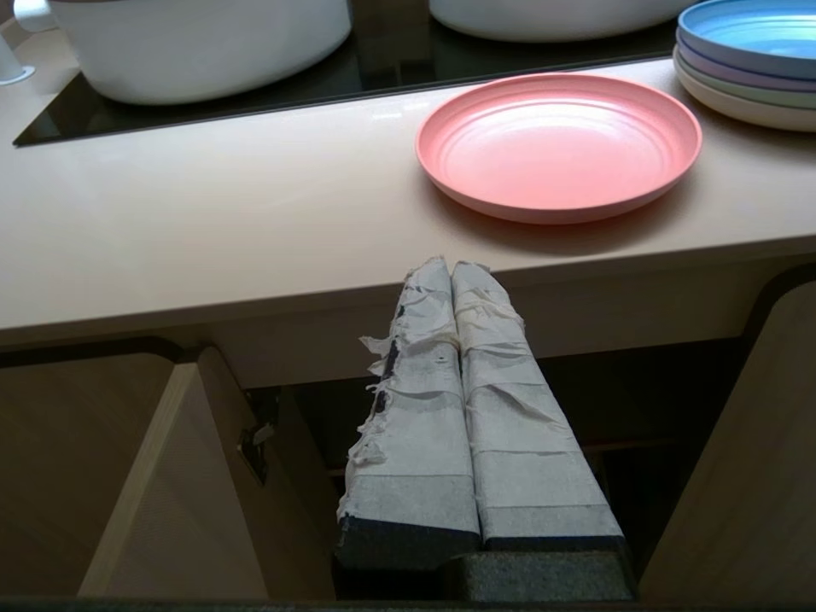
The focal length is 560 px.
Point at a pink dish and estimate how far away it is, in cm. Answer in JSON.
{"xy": [557, 143], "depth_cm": 44.2}
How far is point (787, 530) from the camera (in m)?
0.663
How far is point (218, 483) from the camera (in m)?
0.401
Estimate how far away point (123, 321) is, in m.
0.364
